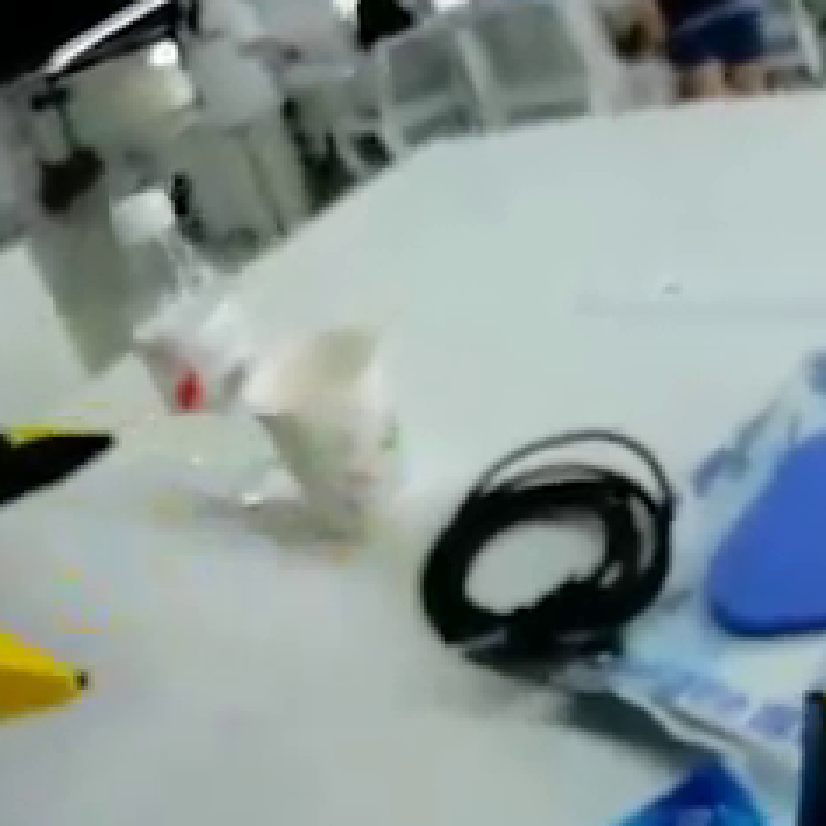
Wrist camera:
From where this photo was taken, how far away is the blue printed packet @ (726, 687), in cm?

19.4 centimeters

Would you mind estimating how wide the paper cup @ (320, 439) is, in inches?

2.2 inches

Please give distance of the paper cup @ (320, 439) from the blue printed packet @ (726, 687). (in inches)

7.7 inches

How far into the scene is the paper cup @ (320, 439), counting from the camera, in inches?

12.6 inches

